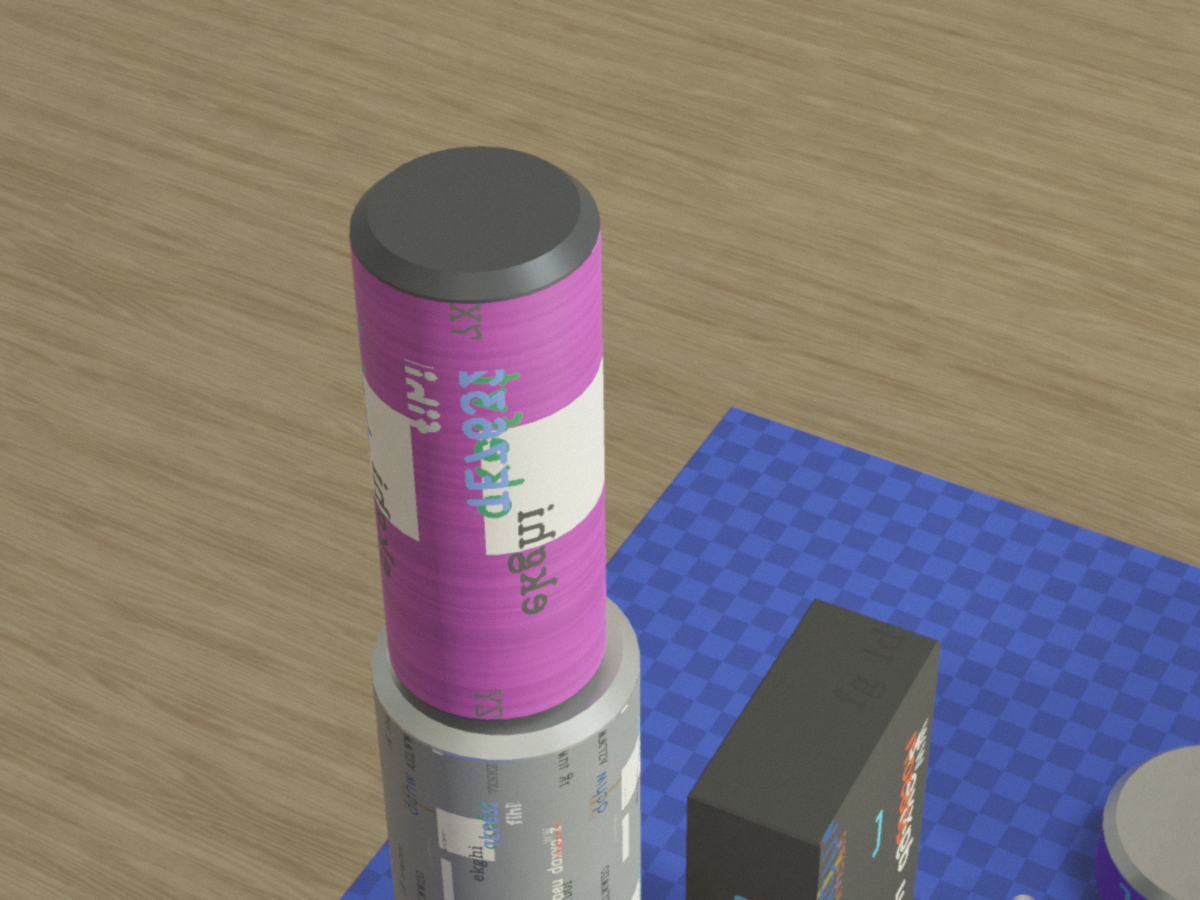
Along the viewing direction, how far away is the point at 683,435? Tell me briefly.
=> Close to 2.4 metres.
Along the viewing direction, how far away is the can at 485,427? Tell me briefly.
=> Close to 0.6 metres.
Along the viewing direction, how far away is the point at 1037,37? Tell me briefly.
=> Close to 2.8 metres.
